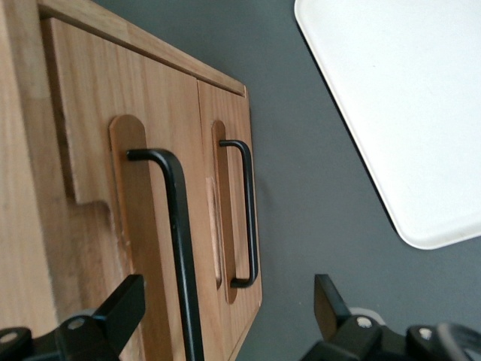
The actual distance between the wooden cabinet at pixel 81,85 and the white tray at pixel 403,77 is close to 0.35 m.
